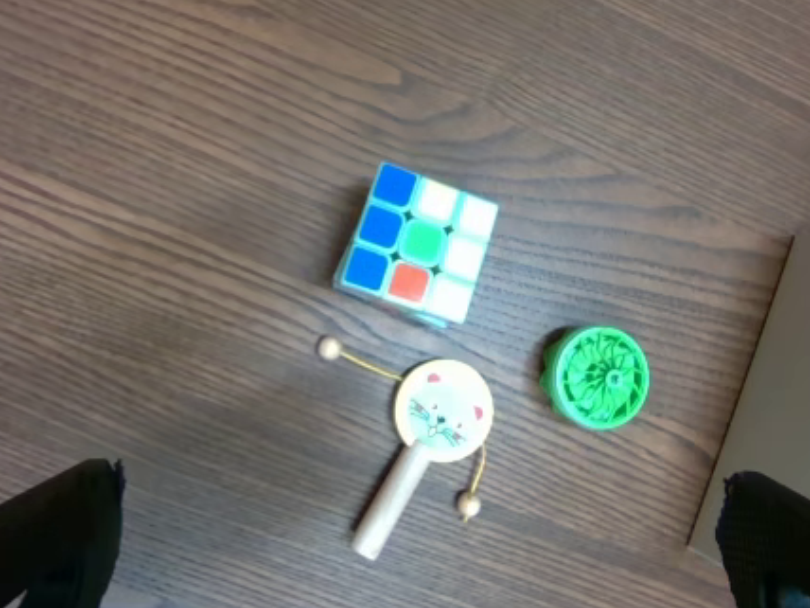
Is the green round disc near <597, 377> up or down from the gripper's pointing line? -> Down.
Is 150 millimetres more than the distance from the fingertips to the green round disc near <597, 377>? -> No.
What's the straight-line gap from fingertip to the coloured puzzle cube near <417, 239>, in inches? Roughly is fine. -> 7 inches.
